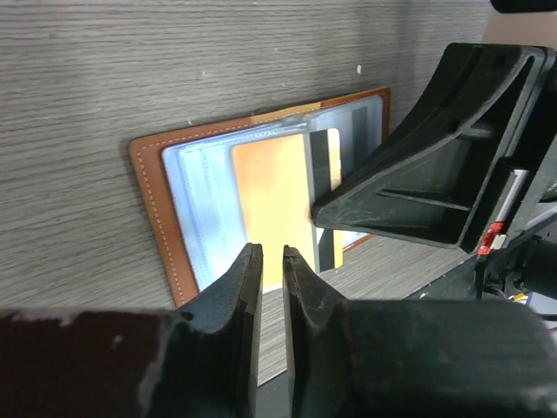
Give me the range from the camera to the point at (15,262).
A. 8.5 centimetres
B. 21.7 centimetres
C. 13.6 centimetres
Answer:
C. 13.6 centimetres
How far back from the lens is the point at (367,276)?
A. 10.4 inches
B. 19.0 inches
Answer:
A. 10.4 inches
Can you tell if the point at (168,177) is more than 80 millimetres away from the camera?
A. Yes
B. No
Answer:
A. Yes
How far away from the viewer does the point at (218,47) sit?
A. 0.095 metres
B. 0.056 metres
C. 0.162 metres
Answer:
C. 0.162 metres
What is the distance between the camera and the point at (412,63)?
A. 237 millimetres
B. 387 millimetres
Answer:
A. 237 millimetres
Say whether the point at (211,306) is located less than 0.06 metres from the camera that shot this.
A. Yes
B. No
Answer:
B. No
